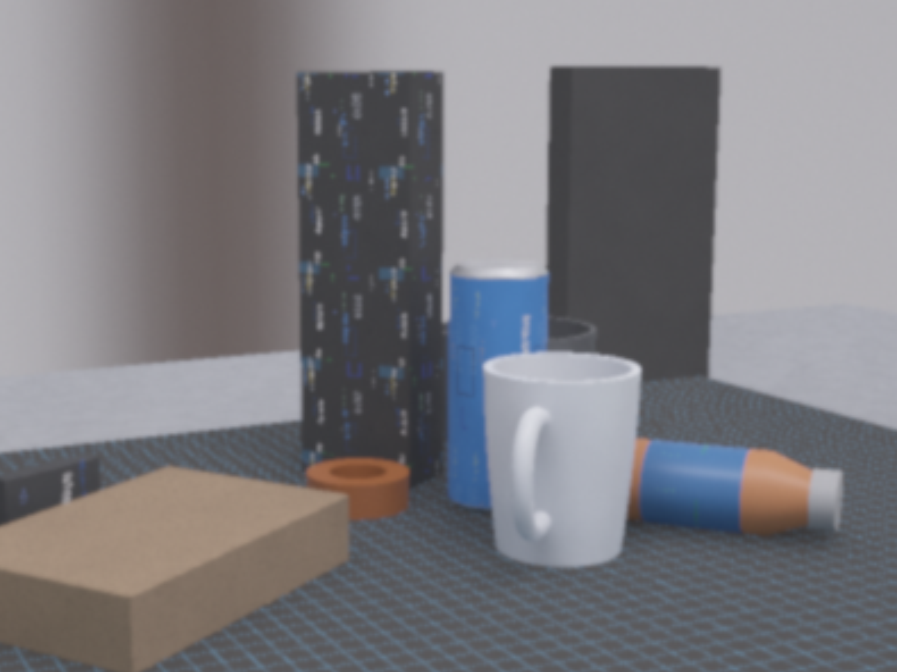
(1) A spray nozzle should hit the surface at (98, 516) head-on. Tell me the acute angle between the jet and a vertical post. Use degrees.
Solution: 0°
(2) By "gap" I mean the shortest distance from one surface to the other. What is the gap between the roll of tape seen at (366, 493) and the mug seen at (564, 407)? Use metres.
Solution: 0.065 m
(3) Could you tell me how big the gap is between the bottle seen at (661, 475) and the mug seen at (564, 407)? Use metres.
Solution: 0.009 m
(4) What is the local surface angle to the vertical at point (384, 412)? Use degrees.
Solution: 0°
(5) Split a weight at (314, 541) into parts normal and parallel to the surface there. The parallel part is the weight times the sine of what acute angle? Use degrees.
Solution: 90°
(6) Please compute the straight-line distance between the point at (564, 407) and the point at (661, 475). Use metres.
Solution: 0.096 m
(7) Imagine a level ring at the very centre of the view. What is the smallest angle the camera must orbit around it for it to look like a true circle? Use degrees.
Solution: 80°
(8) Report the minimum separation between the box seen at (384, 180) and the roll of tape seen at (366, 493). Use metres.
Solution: 0.012 m
